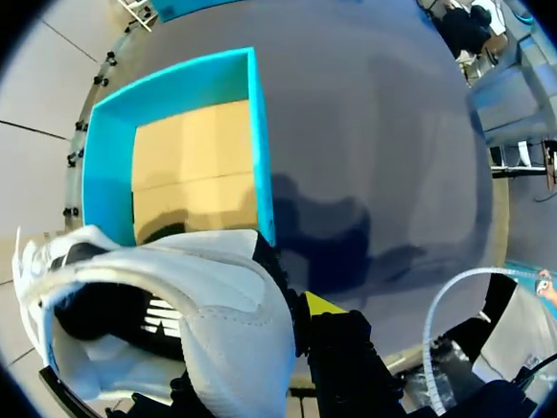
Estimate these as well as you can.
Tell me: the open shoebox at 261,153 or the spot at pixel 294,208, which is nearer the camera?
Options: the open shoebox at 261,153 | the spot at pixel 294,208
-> the open shoebox at 261,153
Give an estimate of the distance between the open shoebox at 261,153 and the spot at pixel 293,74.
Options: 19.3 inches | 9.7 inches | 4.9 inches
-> 9.7 inches
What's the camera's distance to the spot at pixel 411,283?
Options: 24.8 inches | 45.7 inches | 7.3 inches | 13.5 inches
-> 13.5 inches
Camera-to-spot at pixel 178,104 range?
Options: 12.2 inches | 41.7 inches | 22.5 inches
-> 12.2 inches
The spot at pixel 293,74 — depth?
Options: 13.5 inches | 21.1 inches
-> 13.5 inches
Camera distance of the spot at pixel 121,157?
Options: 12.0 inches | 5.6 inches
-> 12.0 inches
